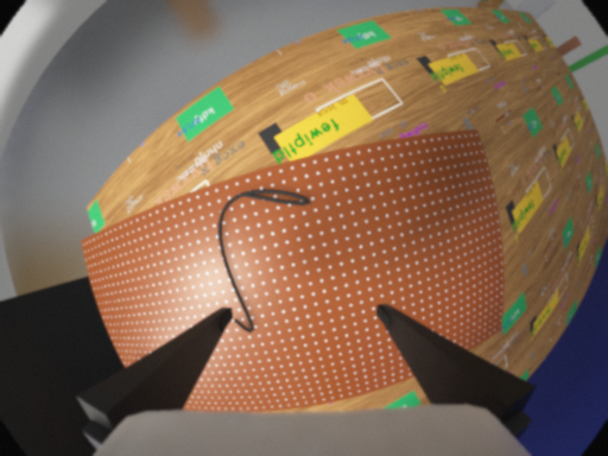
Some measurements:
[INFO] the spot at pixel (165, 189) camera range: 20.4 cm
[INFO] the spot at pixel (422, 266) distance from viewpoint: 20.4 cm
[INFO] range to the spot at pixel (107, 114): 110.9 cm
